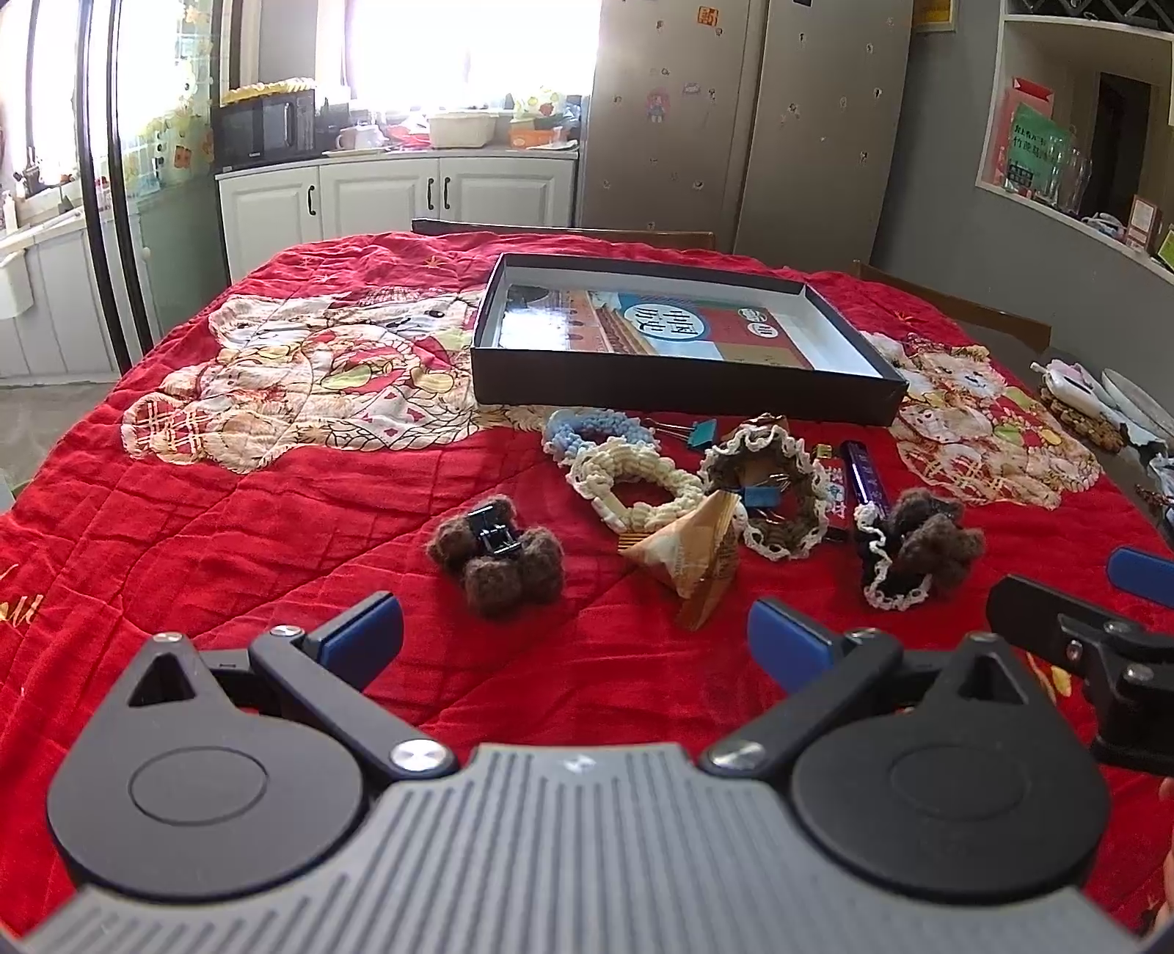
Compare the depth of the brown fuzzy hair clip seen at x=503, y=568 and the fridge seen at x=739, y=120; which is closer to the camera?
brown fuzzy hair clip
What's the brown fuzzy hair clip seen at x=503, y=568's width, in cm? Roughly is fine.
4
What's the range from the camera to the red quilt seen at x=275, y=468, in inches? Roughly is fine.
11
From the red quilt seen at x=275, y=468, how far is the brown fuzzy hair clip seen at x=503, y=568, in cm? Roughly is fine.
17
